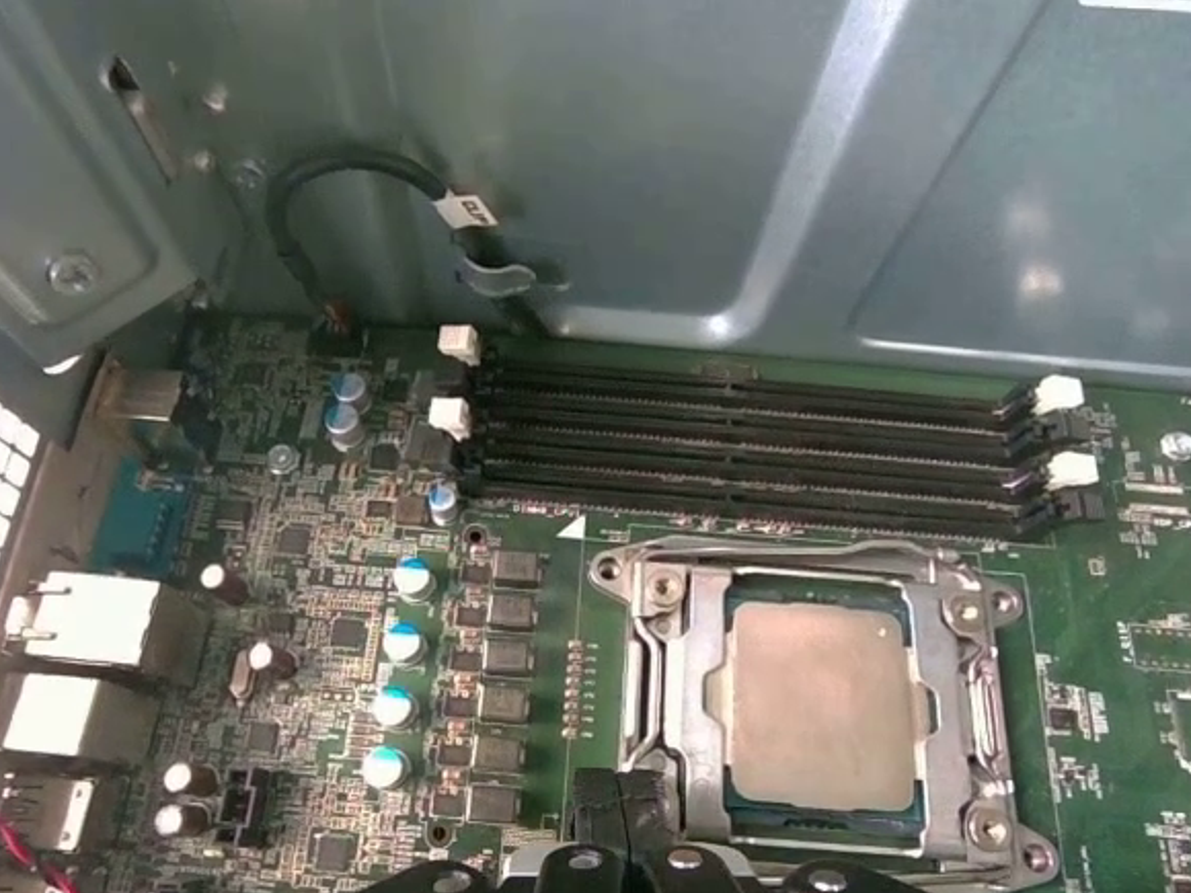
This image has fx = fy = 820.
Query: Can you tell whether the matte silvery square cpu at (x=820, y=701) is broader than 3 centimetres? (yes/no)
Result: Yes
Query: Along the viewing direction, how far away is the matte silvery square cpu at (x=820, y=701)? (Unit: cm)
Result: 17.5 centimetres
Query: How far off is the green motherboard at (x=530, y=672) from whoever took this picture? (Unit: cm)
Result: 18.2 centimetres
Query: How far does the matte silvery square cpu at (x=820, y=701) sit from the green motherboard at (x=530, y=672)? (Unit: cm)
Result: 6.3 centimetres
